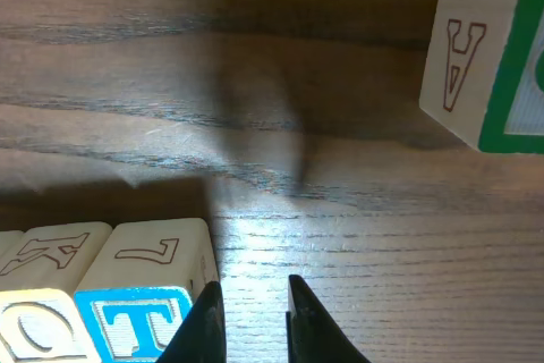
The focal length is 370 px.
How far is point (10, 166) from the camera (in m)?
0.11
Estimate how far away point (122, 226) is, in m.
0.11
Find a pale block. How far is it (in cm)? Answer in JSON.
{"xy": [23, 290], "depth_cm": 9.1}
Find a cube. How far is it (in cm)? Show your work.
Pixel: (151, 271)
Endpoints: (96, 347), (192, 219)
Size in the image = sqrt((192 - 96)^2 + (347 - 219)^2) = 160 px
Physical size ≈ 4.2 cm
Depth = focal length * physical size / size in the image = 370 * 4.2 / 160 = 9.7 cm
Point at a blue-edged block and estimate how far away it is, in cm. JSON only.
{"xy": [133, 317], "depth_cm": 9.2}
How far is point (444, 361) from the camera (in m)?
0.14
